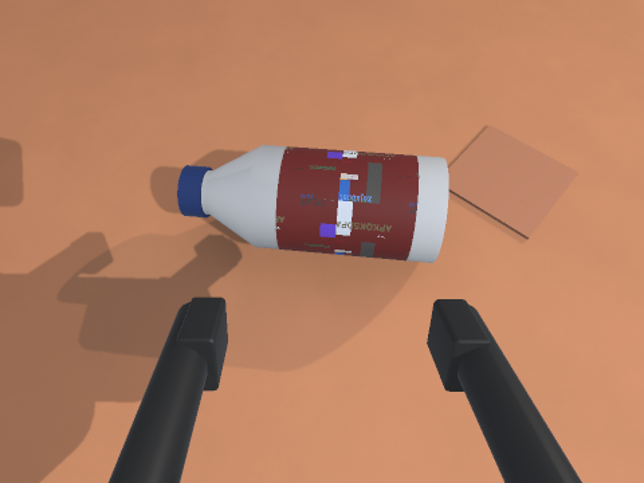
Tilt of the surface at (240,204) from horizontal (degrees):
53°
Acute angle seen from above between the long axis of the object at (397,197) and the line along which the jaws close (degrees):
7°
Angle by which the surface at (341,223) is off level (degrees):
56°
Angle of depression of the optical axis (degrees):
60°
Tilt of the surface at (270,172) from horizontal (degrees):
9°
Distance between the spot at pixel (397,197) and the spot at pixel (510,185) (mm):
111 mm
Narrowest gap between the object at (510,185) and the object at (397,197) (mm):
22 mm
